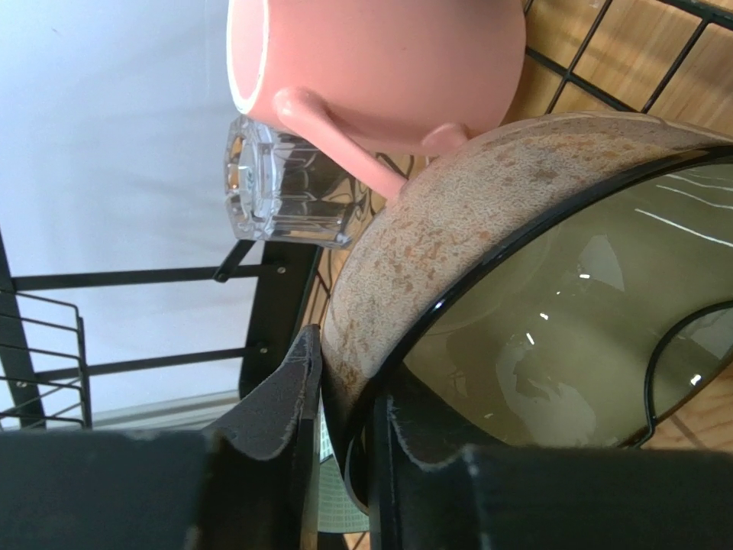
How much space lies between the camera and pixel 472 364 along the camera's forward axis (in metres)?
0.17

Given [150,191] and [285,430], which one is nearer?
[285,430]

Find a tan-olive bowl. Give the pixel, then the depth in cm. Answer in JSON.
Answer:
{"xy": [498, 229], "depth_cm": 8.7}

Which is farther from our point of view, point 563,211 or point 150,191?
point 150,191

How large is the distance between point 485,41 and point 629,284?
0.351 ft

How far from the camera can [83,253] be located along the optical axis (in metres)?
0.41

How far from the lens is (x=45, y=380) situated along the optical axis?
33.8 centimetres

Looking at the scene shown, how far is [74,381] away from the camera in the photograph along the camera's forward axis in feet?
1.14

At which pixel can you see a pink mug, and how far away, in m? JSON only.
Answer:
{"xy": [377, 52], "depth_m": 0.178}

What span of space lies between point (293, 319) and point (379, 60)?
0.29 metres

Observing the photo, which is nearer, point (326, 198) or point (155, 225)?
point (326, 198)

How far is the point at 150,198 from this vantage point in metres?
0.40

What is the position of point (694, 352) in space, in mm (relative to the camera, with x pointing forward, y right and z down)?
(161, 105, 25)

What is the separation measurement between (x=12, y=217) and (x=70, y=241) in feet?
0.14

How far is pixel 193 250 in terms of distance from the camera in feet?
1.47

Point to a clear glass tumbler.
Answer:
(275, 189)

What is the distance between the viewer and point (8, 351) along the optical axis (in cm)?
30.7

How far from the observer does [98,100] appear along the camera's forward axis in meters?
0.34

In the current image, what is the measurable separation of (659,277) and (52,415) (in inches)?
15.46

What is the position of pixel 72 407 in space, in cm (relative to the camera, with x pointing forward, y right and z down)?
(35.5, -21.7, 9.8)
